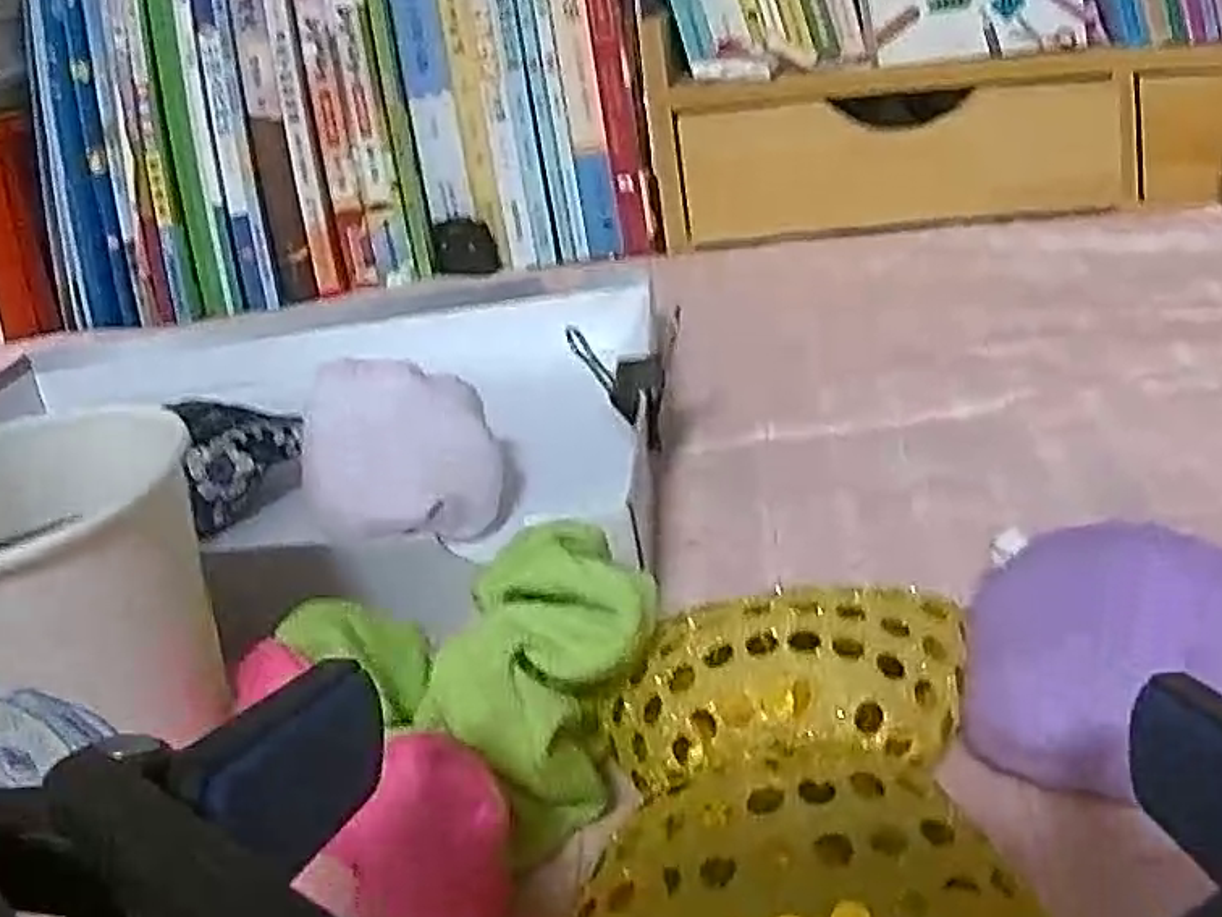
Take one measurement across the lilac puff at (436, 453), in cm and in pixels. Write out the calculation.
Actual size ≈ 6.1 cm
Edge pixels: (303, 446), (513, 458)
Size in pixels = √((513 - 303)² + (458 - 446)²) = 210 px
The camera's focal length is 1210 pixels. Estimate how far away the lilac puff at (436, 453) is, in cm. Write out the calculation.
Distance from the camera = focal length · actual size / size in pixels = 1210 · 6.1 / 210 = 35.1 cm
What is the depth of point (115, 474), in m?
0.219
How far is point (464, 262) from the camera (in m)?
0.674
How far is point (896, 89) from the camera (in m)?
0.608
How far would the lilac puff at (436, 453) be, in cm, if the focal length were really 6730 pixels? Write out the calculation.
Distance from the camera = focal length · actual size / size in pixels = 6730 · 6.1 / 210 = 195.5 cm
